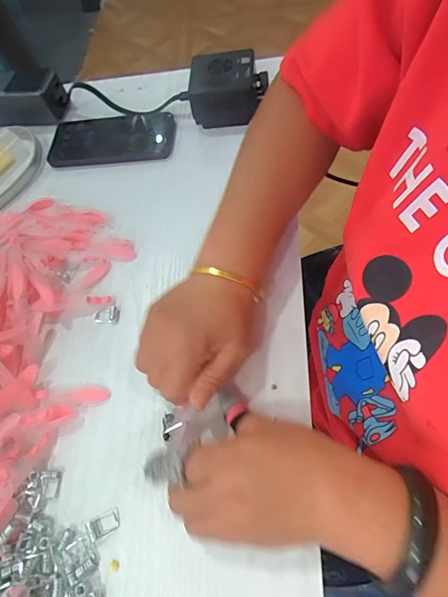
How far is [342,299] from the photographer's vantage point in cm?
37.7

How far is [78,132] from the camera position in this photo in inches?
19.08

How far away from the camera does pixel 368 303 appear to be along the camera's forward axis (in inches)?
10.92

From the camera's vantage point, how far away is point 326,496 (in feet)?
0.72

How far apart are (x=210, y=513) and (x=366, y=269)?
0.653 feet

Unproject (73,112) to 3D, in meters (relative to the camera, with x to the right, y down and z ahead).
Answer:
(-0.205, -0.254, 0.508)

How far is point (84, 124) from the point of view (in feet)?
1.61

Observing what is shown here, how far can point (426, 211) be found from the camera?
0.23 m

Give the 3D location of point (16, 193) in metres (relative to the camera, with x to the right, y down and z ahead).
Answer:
(-0.256, -0.129, 0.459)

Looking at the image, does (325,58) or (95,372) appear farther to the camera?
(95,372)

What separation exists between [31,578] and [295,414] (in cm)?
22.3

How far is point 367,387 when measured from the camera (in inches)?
13.16

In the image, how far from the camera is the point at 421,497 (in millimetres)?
222

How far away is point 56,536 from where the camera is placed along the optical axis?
282mm

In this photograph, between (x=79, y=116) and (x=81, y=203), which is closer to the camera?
(x=81, y=203)

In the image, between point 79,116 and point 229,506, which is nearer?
point 229,506

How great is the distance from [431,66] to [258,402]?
0.25m

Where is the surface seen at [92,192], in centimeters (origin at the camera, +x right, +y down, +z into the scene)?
(-15.6, -12.6, 44.2)

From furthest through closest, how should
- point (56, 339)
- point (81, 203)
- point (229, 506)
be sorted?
point (81, 203)
point (56, 339)
point (229, 506)

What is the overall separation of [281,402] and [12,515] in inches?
8.91

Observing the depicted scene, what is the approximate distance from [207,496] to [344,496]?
0.275 feet

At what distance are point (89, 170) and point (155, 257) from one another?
0.16 metres

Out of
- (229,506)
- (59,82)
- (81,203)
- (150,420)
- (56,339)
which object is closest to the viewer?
(229,506)
